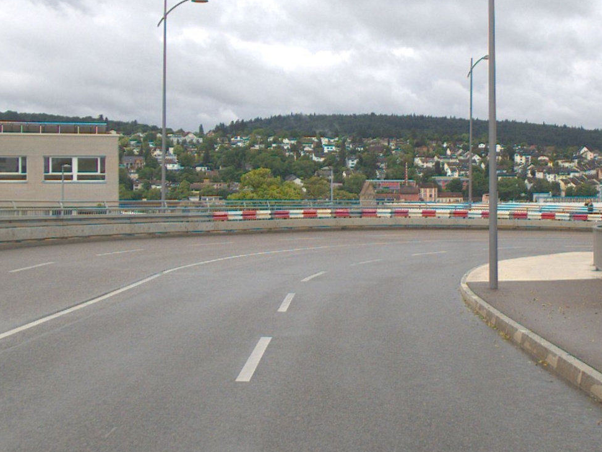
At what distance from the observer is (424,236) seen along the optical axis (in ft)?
145

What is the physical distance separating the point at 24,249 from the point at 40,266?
570 cm

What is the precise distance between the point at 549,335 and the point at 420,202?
39.0 metres

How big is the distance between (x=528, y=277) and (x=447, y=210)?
97.6 feet

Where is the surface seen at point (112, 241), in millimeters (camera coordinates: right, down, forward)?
(-6237, 488, 33554)

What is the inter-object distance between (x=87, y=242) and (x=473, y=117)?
26.3 metres

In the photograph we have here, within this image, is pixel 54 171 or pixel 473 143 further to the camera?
pixel 54 171

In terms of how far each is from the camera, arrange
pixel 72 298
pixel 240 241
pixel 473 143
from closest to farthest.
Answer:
pixel 72 298, pixel 240 241, pixel 473 143

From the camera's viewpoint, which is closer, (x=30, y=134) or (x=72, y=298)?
(x=72, y=298)

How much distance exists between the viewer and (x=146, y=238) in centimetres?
3597

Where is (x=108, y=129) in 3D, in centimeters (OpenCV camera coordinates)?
(-1309, -628, 6878)

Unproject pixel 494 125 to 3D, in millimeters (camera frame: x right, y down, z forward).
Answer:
(3543, -1758, 18116)

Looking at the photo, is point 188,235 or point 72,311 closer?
point 72,311

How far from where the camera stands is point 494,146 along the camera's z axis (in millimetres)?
18133

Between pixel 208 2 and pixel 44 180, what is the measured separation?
32547 millimetres

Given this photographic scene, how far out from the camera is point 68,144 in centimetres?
6686

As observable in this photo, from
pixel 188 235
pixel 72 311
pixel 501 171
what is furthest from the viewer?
pixel 188 235

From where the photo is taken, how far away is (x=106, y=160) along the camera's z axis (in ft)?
222

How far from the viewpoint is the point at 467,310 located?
15.7m

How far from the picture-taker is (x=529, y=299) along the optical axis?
15636 mm

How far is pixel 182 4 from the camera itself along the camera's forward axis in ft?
124

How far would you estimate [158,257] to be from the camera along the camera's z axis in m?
26.5

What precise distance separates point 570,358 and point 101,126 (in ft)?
202
